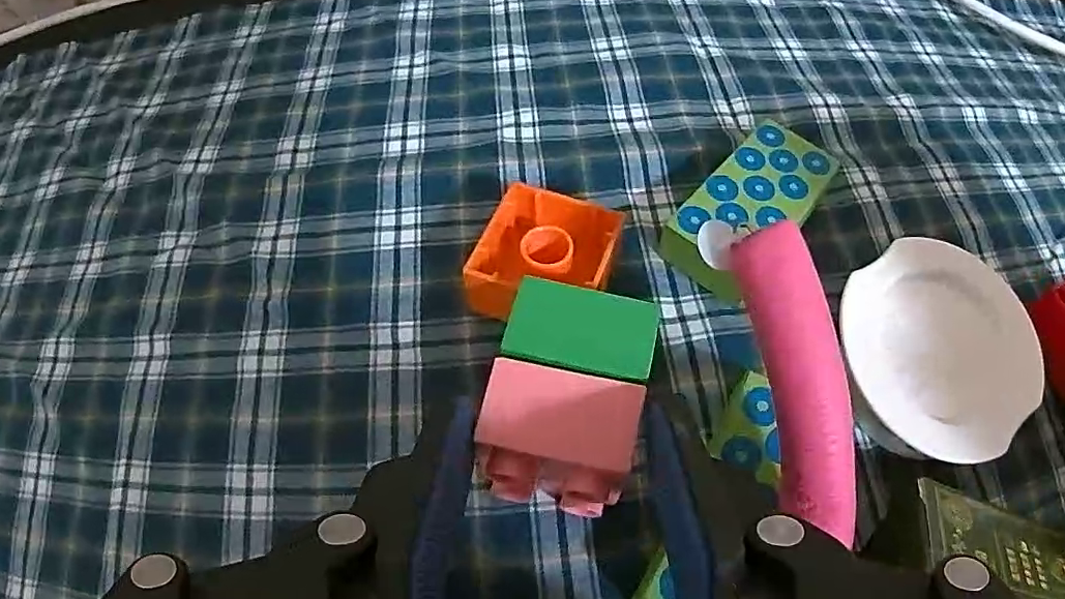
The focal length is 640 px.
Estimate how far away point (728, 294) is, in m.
0.169
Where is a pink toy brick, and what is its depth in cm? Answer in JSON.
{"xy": [552, 430], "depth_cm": 11.5}
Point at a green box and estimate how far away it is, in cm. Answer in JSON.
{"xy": [775, 174], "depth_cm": 18.3}
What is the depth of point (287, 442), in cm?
14.6
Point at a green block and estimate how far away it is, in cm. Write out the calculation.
Pixel: (574, 328)
Edges: (510, 314), (654, 345)
Size in the image = √((654 - 510)² + (345 - 314)²) = 147 px
Actual size ≈ 3.0 cm
Distance = focal length · actual size / size in the image = 640 · 3.0 / 147 = 13.1 cm
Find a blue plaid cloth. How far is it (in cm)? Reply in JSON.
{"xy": [109, 300], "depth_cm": 16.7}
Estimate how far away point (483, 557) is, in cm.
13.2
